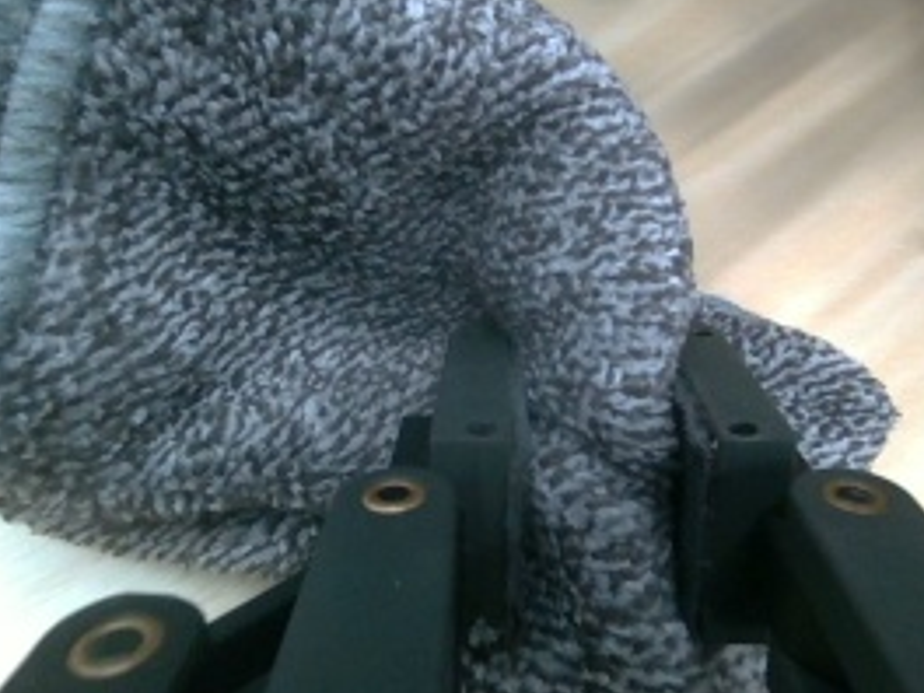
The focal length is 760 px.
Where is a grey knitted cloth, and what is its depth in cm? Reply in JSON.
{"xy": [292, 208], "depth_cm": 8.8}
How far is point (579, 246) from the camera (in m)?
0.083
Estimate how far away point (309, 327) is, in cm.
9.2
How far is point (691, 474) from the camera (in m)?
0.077
